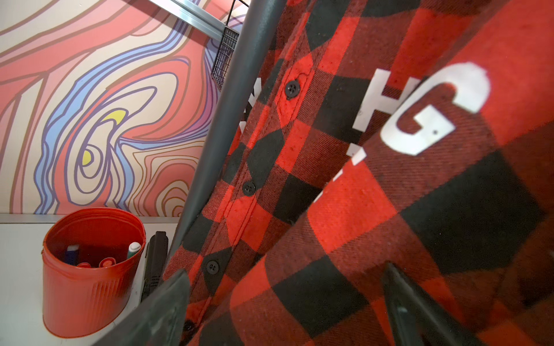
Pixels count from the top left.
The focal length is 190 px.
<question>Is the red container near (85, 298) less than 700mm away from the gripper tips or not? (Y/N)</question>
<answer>Y</answer>
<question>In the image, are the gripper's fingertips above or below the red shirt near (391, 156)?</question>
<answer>below</answer>
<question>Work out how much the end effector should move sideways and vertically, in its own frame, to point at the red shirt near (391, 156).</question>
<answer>51mm right, 54mm up</answer>
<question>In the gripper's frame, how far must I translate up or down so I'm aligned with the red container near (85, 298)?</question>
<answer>170mm down</answer>
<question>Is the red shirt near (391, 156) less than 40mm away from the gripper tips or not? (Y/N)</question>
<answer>N</answer>
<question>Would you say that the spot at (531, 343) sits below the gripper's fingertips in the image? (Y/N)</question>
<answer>Y</answer>
